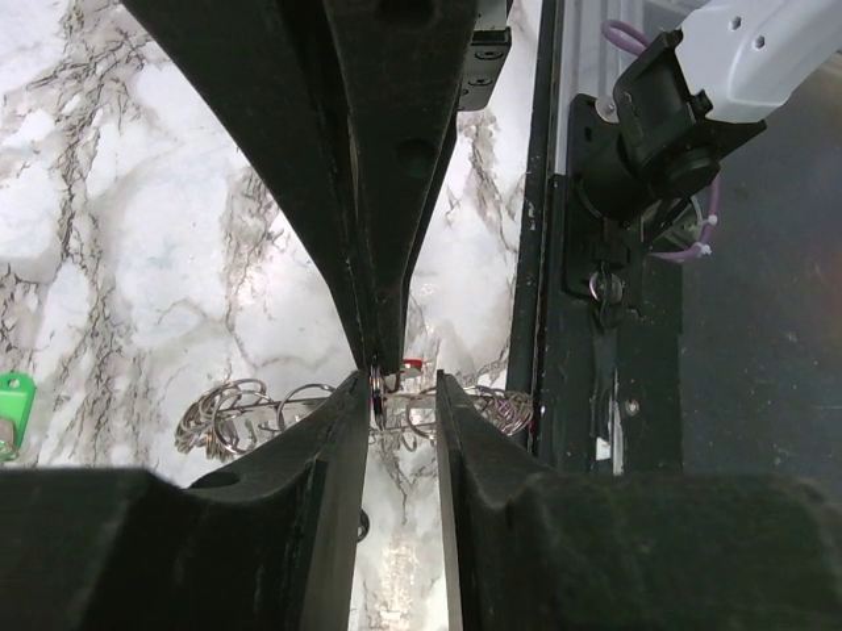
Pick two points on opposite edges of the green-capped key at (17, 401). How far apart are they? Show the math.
Real size ≈ 4.5 cm
Opposite edges: (17, 373), (17, 452)
Apparent size = 452 − 373 = 79 px
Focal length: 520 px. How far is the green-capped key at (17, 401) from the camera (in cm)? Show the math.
Distance from the camera = focal length × real size ÷ apparent size = 520 × 4.5 ÷ 79 = 29.6 cm
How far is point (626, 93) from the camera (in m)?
0.342
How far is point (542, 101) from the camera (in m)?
0.468
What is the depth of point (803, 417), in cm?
44.4
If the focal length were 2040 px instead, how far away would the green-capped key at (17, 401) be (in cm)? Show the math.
Distance from the camera = focal length × real size ÷ apparent size = 2040 × 4.5 ÷ 79 = 116.2 cm
